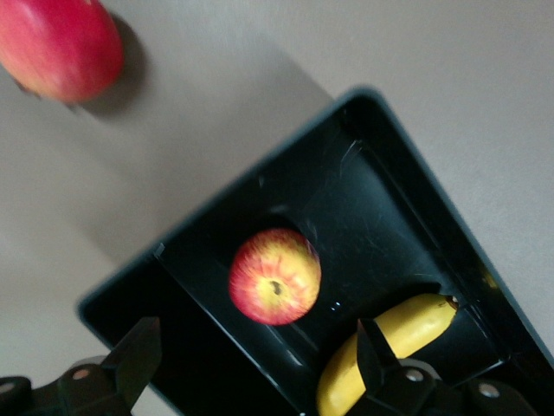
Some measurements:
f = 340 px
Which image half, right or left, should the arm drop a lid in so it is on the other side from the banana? left
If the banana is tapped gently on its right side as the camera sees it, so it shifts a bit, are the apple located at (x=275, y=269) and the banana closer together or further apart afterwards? closer together
